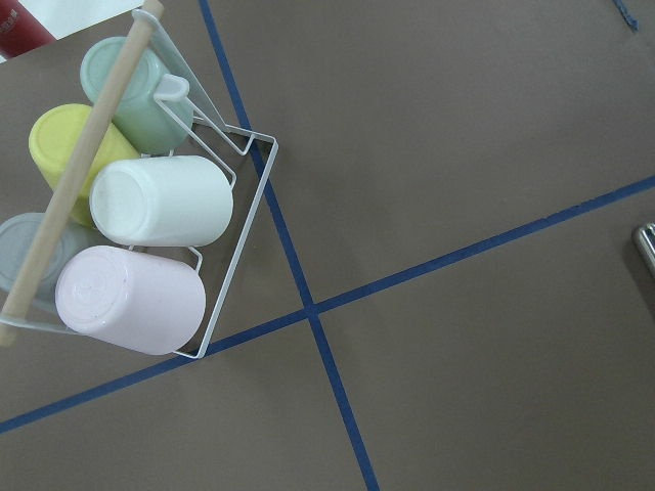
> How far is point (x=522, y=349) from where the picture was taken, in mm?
Roughly 419mm
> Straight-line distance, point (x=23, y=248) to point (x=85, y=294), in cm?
Roughly 6.0cm
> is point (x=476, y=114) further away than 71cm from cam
No
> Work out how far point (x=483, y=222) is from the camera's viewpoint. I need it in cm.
Roughly 44.8cm
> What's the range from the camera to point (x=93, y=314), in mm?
Roughly 298mm
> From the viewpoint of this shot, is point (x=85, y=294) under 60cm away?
Yes
